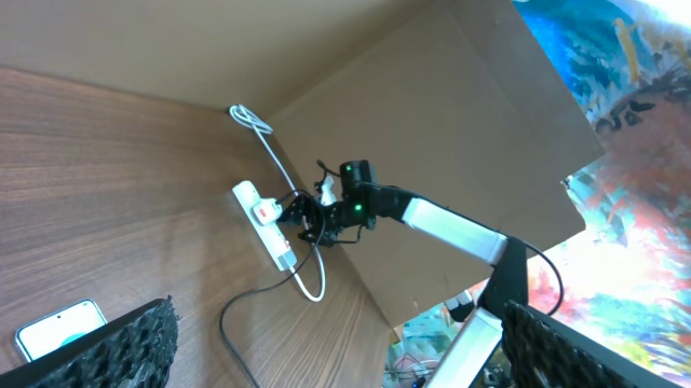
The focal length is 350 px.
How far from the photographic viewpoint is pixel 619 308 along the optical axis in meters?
2.39

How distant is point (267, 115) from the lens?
42.46 inches

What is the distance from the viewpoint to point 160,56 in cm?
56.1

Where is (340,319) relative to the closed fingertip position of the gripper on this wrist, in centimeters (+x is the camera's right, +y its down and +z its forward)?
(-1.3, 26.7, 74.7)

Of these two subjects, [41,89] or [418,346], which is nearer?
[41,89]

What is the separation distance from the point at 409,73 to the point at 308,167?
414 millimetres

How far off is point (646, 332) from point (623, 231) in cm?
70.8

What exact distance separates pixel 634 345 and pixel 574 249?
76.1 centimetres

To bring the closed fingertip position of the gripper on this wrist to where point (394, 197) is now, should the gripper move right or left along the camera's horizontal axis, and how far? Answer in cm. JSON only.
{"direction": "right", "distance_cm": 8.9}

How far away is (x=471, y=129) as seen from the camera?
99.9cm

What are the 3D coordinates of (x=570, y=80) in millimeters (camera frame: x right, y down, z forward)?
(1532, -786, 2366)

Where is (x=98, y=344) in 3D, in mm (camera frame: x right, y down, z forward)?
(-48, 29, 66)

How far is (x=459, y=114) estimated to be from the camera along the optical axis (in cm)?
100.0

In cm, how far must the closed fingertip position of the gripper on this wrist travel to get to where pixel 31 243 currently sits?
39.4

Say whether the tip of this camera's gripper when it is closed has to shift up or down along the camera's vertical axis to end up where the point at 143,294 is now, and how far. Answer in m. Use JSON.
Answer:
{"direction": "down", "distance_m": 0.086}

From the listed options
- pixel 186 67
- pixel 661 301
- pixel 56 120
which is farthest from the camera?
pixel 661 301

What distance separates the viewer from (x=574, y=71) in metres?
2.35

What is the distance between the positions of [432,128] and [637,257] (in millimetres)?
2265

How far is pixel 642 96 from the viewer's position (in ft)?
7.51

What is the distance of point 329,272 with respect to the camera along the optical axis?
0.93 meters

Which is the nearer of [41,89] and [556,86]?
[41,89]

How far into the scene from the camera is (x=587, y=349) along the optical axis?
0.222 feet

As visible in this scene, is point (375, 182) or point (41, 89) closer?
point (41, 89)

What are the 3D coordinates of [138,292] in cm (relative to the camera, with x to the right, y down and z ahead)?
(-24.6, 11.6, 41.2)

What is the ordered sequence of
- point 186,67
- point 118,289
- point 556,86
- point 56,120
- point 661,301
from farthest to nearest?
point 661,301 → point 556,86 → point 186,67 → point 56,120 → point 118,289

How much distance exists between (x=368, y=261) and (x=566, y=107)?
2.354ft

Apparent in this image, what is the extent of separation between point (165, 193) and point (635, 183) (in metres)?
2.91
